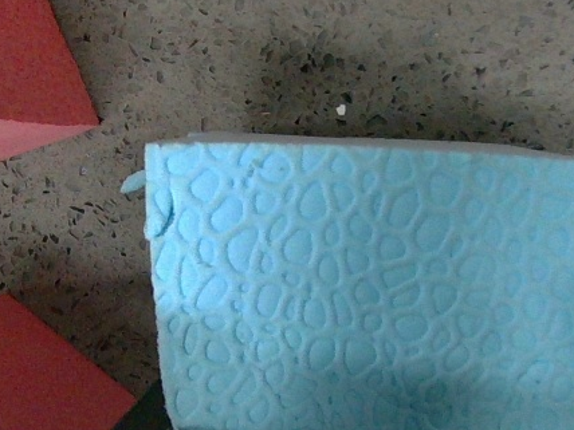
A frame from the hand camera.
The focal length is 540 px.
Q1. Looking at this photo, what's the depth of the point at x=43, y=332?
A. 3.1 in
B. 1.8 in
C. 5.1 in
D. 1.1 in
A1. C.

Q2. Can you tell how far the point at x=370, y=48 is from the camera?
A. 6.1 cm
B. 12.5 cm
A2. B.

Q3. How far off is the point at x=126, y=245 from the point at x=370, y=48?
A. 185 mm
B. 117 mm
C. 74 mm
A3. C.

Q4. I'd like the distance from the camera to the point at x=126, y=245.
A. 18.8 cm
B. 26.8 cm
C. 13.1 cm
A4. C.

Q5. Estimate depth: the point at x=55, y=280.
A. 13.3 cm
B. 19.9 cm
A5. A.

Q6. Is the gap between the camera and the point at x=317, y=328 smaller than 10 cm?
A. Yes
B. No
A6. A.

